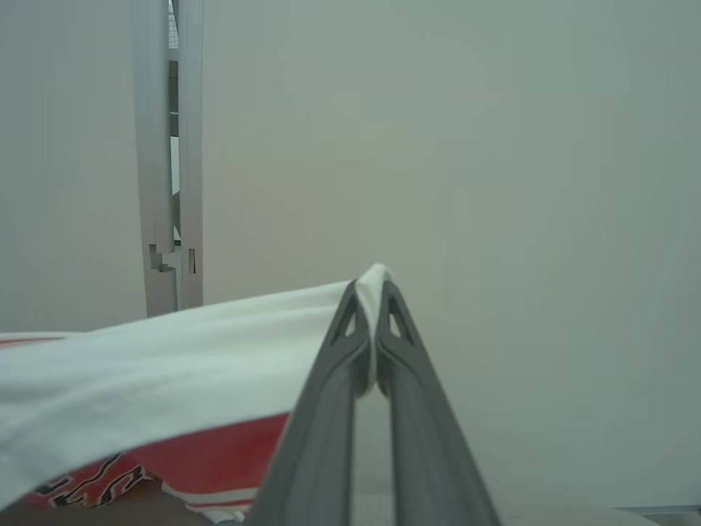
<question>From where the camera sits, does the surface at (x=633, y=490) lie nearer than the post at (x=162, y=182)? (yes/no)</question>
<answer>no</answer>
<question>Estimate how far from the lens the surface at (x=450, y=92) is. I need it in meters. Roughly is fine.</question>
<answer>0.47 m</answer>
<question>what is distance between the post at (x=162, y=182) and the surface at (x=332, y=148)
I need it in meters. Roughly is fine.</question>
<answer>0.23 m</answer>
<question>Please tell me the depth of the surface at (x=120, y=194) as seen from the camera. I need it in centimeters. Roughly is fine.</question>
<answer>48 cm</answer>
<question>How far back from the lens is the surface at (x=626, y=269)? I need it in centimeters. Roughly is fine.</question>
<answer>53 cm</answer>
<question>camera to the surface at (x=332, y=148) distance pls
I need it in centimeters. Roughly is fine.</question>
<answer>48 cm</answer>
